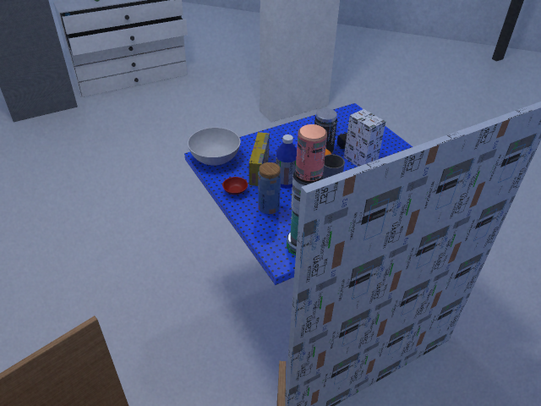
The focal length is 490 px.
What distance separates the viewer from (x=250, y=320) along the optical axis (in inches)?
78.00

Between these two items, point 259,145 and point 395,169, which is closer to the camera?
point 395,169

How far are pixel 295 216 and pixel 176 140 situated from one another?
5.913ft

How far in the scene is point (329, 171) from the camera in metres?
1.463

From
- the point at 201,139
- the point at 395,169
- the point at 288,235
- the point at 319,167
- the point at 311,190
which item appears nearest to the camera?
the point at 311,190

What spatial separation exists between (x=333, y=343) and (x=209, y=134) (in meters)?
0.796

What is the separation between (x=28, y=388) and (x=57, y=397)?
0.099 meters

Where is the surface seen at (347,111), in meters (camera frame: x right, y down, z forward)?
(0.298, -0.354, 1.906)

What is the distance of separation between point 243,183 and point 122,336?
2.755 feet

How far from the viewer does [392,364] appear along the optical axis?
177.1 cm

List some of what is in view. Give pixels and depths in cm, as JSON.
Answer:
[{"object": "box", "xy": [363, 138], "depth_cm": 156.2}, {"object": "bowl", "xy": [235, 185], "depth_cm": 155.2}, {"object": "bottle", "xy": [286, 161], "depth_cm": 148.2}]

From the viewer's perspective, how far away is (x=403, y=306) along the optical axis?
1506mm

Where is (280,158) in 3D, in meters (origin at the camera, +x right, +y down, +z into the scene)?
(0.029, -0.133, 1.486)

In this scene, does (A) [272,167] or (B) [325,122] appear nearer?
(A) [272,167]

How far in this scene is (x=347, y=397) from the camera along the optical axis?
173.8cm

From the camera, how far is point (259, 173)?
139.1 cm

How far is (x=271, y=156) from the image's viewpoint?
66.13 inches

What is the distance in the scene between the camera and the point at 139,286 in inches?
82.59
